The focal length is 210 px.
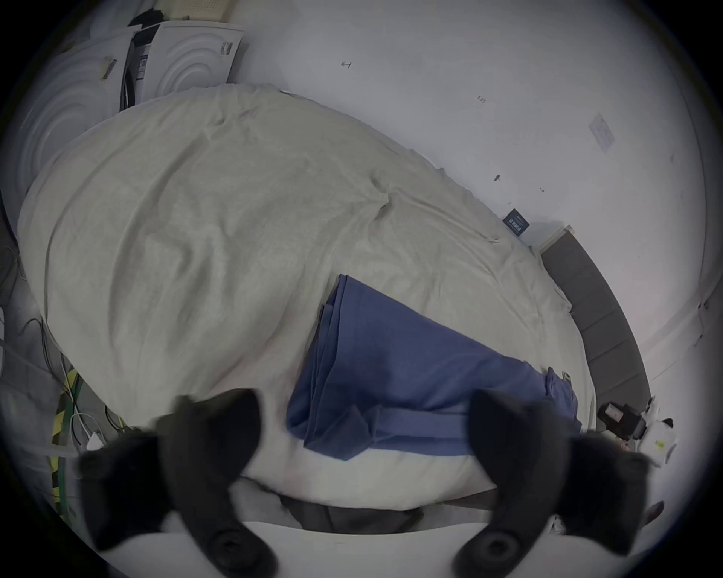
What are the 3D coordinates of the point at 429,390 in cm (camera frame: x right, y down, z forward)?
(7.2, 10.8, 20.7)

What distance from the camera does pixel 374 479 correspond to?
0.476 ft

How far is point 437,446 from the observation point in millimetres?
173

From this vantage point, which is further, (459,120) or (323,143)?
(459,120)

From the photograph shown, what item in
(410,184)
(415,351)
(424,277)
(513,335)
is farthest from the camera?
(410,184)

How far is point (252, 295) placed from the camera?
0.177 metres

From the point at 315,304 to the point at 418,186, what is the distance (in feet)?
1.543

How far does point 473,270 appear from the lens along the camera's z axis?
0.416 meters

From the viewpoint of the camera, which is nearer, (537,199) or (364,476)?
(364,476)

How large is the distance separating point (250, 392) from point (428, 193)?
0.590 meters

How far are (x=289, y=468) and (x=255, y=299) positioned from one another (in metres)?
0.146

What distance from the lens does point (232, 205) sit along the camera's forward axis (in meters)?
0.211

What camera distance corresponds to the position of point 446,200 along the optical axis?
574 millimetres

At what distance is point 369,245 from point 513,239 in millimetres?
961

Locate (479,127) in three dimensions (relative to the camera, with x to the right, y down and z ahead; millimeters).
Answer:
(583, -809, 758)

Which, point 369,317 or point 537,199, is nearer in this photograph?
point 369,317

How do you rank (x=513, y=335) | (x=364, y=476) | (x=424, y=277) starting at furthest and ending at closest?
(x=513, y=335)
(x=424, y=277)
(x=364, y=476)

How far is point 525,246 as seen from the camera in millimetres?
1014

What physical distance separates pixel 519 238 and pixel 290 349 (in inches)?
58.54

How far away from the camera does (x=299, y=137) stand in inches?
15.25

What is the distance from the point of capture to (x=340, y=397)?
164mm

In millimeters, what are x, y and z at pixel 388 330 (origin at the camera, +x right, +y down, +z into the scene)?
(28, 43, 220)

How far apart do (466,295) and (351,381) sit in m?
0.271
